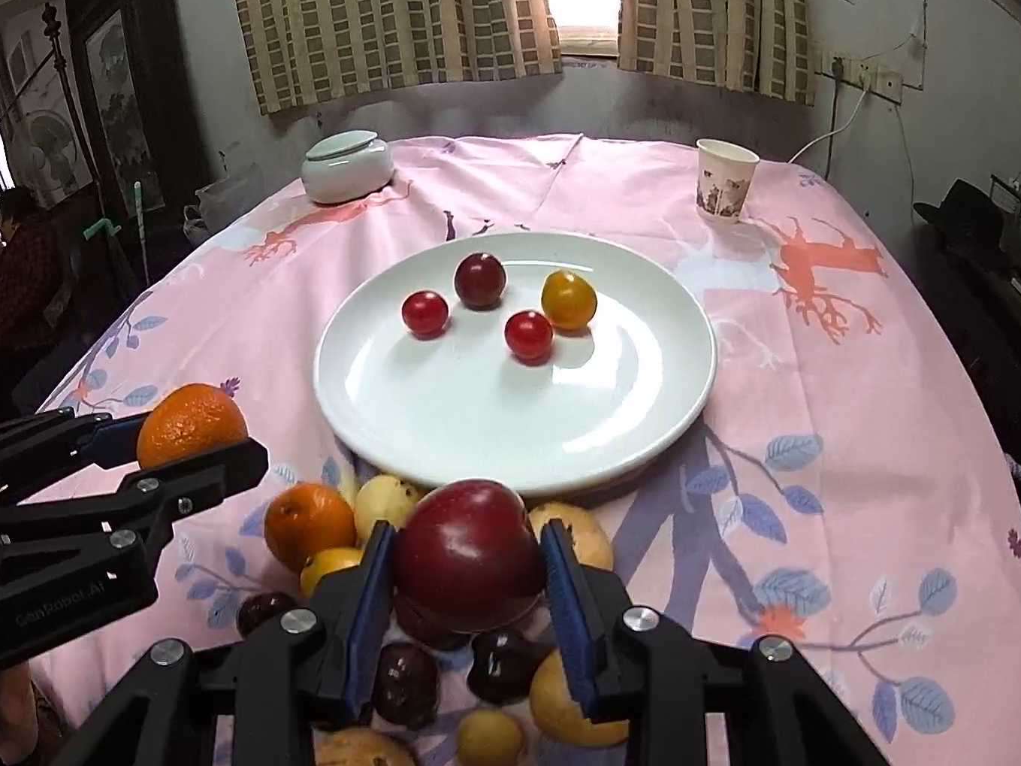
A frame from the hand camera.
Which is nearer to the camera, would you say: the big yellow fruit at (x=559, y=716) or the paper cup at (x=726, y=167)?

The big yellow fruit.

How far should the jaws open to grab the dark red round fruit at (x=479, y=279)?

3.8 cm.

Please tell me the depth of the small red cherry tomato at (x=530, y=333) as seen from the camera.

28.5 cm.

Width of the small red cherry tomato at (x=530, y=333) greater than 2 cm? (Y/N)

Y.

